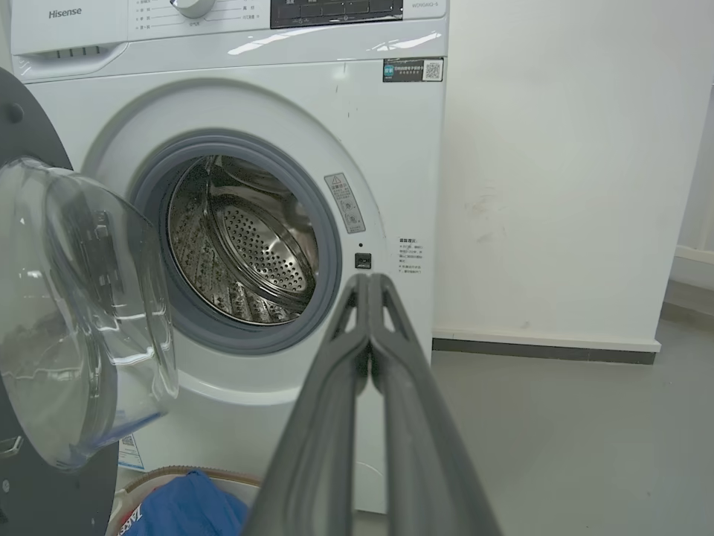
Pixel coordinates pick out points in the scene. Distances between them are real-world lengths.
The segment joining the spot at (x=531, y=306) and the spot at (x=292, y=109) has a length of 0.91 m.
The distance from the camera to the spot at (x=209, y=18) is 0.44 m.
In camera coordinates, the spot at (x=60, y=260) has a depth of 0.28 m.
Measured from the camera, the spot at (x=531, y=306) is 1.07 m away.
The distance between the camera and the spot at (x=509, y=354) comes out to 1.14 m.
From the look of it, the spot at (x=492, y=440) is 0.82 m from the camera.
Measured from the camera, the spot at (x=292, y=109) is 0.45 m away.
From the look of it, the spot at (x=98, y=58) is 0.47 m from the camera.
